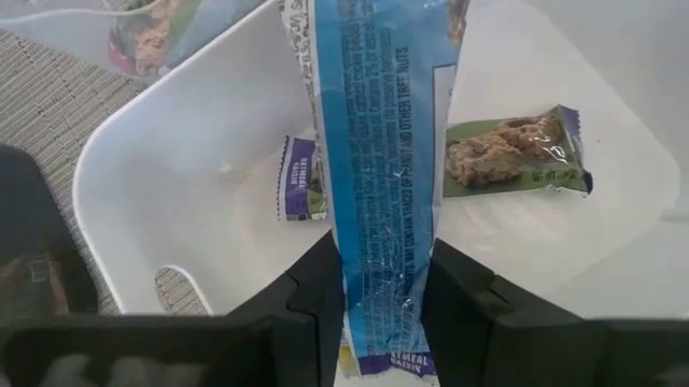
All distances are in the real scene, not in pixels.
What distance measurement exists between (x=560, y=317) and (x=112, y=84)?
236mm

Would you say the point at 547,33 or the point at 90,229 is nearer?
the point at 90,229

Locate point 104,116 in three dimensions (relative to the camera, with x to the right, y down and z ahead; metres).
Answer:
(-0.137, -0.045, 0.197)

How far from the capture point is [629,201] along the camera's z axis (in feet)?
0.479

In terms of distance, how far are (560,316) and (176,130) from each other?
11.9 centimetres

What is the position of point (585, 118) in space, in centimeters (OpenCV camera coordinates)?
(10.8, -3.4, 15.4)

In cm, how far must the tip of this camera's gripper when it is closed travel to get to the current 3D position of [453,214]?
6.2

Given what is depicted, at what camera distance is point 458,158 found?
14.2 cm

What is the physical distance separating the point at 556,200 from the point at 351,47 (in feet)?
0.428

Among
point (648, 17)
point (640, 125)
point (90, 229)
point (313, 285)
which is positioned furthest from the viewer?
point (640, 125)

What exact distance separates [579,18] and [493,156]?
0.074 meters

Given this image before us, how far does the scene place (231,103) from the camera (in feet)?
0.406

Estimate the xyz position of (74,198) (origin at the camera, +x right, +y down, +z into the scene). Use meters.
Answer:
(-0.077, 0.001, 0.098)

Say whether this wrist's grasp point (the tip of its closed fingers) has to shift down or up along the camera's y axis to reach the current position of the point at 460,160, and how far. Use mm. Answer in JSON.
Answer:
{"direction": "up", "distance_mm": 32}

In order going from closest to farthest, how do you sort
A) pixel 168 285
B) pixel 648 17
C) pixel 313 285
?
pixel 313 285 < pixel 648 17 < pixel 168 285

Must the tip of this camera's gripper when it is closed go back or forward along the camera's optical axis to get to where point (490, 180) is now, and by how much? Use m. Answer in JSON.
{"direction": "forward", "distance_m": 0.033}

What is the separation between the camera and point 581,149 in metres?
0.143

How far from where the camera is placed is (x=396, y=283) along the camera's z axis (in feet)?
0.273

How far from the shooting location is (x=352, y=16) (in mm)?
60

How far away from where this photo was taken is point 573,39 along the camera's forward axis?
0.510ft

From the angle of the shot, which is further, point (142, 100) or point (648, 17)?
point (648, 17)

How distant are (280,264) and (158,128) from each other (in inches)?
3.33

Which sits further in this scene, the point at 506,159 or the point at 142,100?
the point at 506,159

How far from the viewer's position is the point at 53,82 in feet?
0.675

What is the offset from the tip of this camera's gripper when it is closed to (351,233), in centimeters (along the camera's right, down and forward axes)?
(-0.9, -1.0, -3.1)

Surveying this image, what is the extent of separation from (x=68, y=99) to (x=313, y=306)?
0.223m

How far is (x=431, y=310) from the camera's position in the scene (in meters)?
0.086
